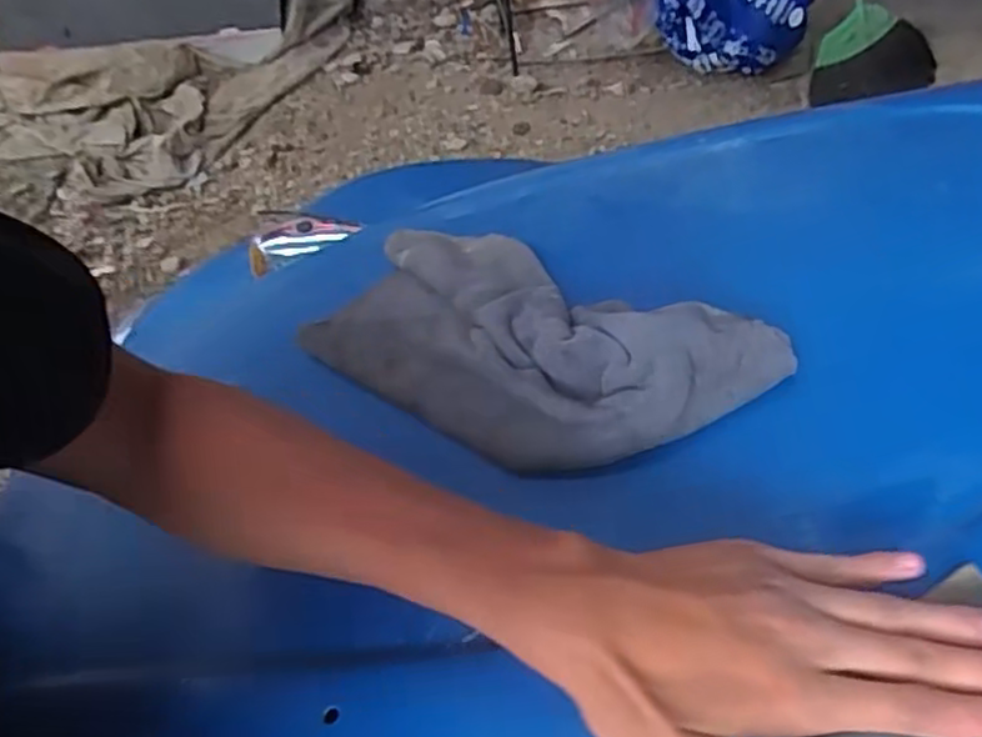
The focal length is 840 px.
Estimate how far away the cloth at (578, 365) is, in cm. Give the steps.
Opposite edges: (386, 239), (791, 374)
Actual span ≈ 25.5 cm
Span in the image = √((791 - 386)² + (374 - 239)²) = 427 px
Distance from the camera = focal length × actual span / span in the image = 840 × 25.5 / 427 = 50.2 cm
